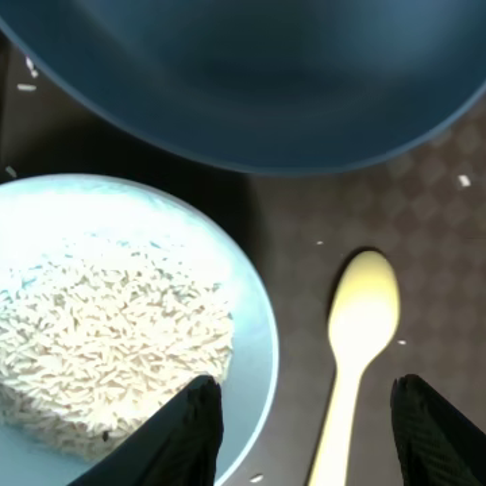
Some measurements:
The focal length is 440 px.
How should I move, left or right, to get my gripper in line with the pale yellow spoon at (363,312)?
Right.

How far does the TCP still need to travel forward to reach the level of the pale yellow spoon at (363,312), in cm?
Roughly 9.7 cm.

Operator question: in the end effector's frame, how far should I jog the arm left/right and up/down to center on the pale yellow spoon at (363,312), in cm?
Right by 2.9 cm; down by 4.5 cm.

